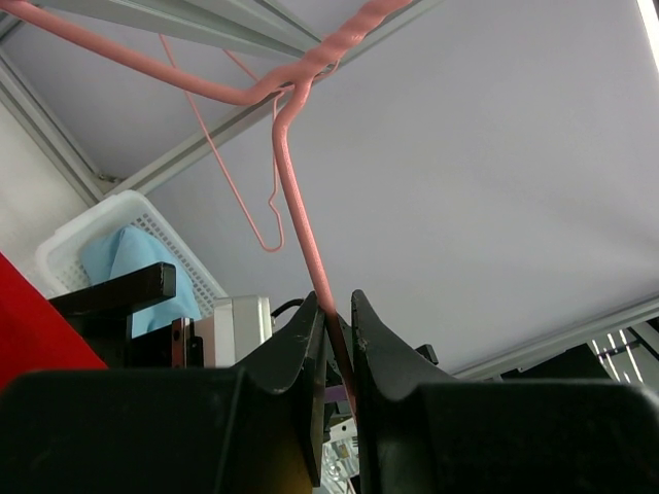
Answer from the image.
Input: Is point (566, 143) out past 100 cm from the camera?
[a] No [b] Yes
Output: [a]
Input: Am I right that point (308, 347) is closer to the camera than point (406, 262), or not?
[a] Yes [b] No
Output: [a]
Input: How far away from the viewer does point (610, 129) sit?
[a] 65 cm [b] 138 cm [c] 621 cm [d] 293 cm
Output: [a]
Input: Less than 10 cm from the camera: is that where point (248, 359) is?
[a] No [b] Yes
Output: [b]
